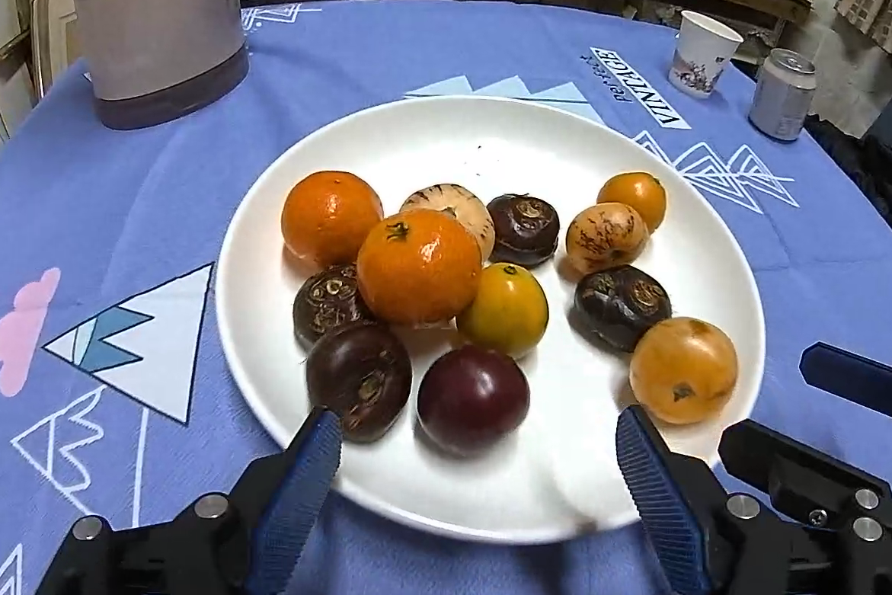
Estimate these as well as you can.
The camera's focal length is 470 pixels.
> Suppose a camera move to centre the paper cup is too large. Which side of centre will the paper cup end up on, left or right?
left
> If this photo were flipped top-to-bottom, would the dark red plum appear to the left or right of the paper cup?
left
> If someone wrongly assumed the dark red plum and the paper cup were equally far from the camera, would they overestimate or underestimate how big the dark red plum is compared with the paper cup?
overestimate
